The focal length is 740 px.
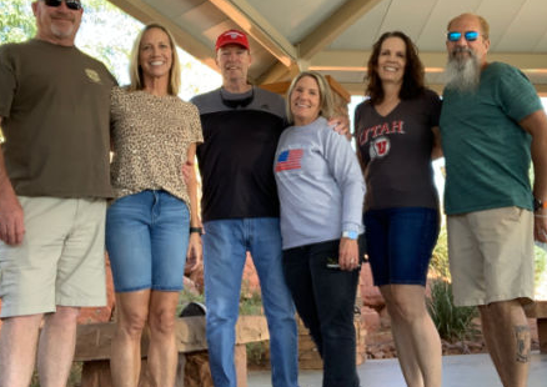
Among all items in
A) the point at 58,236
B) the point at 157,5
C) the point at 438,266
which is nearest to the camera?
the point at 58,236

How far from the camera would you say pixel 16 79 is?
2.63 metres

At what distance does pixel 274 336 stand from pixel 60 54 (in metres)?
1.56

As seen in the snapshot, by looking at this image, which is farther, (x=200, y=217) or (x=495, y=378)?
(x=495, y=378)

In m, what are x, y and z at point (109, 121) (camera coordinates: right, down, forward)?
(-0.66, -0.29, 2.93)

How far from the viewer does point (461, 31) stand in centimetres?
320

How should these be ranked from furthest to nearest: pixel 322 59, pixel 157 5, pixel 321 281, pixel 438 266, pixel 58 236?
1. pixel 438 266
2. pixel 322 59
3. pixel 157 5
4. pixel 321 281
5. pixel 58 236

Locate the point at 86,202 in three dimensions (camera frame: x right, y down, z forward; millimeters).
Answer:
(-697, 35, 2720)

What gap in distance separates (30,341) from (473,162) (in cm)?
184

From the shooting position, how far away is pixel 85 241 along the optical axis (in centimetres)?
272

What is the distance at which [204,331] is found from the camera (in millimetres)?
3748

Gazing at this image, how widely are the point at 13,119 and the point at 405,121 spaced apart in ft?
5.37

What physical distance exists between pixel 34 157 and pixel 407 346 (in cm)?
175

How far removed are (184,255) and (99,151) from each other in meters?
0.53

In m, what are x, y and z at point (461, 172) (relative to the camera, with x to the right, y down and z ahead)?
(0.77, -0.08, 3.06)

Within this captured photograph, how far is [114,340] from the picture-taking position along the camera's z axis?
287cm

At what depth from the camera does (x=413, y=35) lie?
8.08 metres

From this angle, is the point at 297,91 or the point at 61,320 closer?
the point at 61,320

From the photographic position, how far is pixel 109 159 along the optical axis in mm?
2880

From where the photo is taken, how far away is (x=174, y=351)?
2.92 metres

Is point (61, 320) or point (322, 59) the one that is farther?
point (322, 59)

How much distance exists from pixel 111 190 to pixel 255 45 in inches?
164

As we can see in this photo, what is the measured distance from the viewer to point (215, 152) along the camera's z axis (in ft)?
11.2
